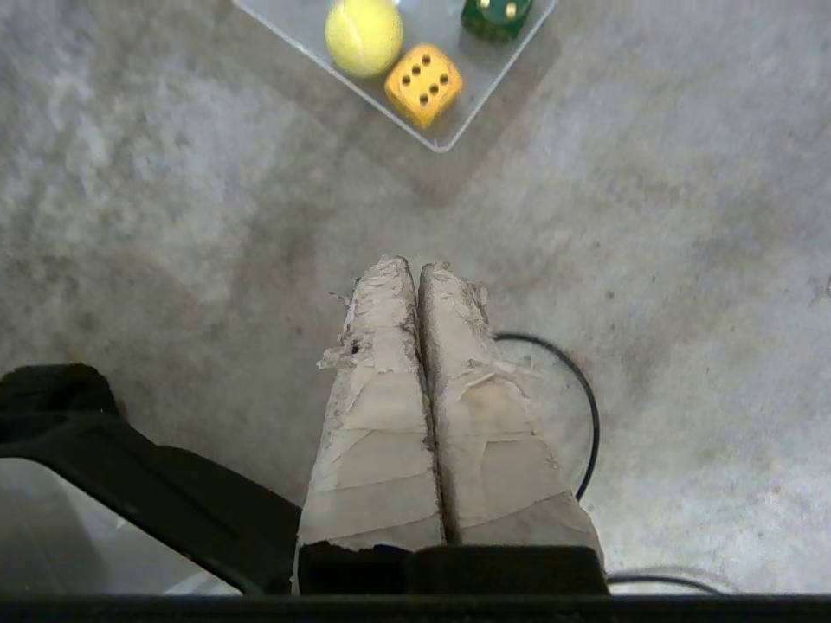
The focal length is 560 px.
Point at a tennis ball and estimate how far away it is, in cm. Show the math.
Pixel: (366, 57)
Edge pixels: (326, 38), (402, 38)
Size in pixels = 402 - 326 = 76 px
Actual size ~ 6.1 cm
Distance = focal length * actual size / size in pixels = 560 * 6.1 / 76 = 44.9 cm
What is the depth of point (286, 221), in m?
0.529
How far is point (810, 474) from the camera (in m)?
0.546
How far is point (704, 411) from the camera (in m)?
0.536
